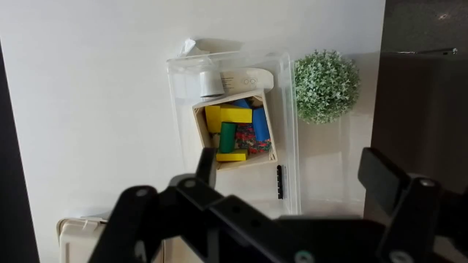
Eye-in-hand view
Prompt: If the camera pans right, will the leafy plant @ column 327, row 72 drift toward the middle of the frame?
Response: Yes

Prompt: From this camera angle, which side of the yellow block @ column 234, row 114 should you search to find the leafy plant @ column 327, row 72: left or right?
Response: Right

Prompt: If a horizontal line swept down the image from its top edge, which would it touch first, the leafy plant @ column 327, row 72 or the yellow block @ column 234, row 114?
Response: The leafy plant

